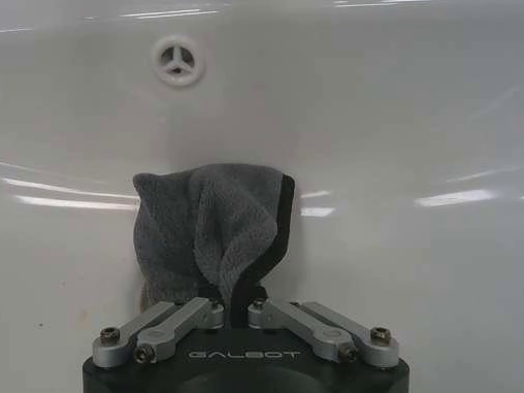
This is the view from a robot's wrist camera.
Find the depth of the grey towel. A rough figure will do. Reply in plain English. Roughly 19 centimetres from the viewpoint.
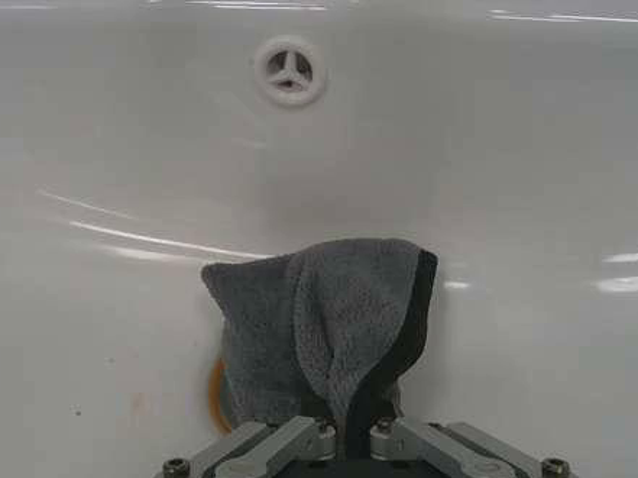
Find the depth of the drain. A rough figure will do. Reply in plain English. Roughly 22 centimetres from the viewpoint.
